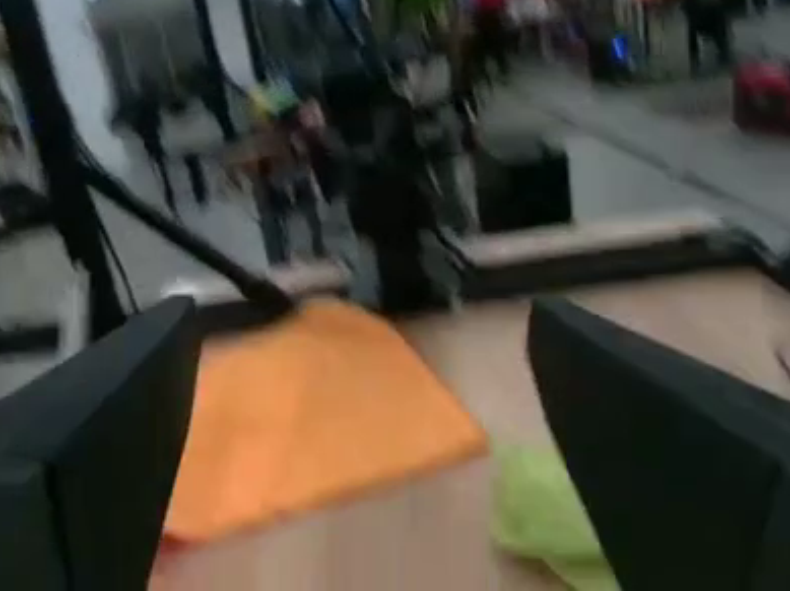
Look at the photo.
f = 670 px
Say how far the tool tip is from the lime green towel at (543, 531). Use inches. 12.9 in
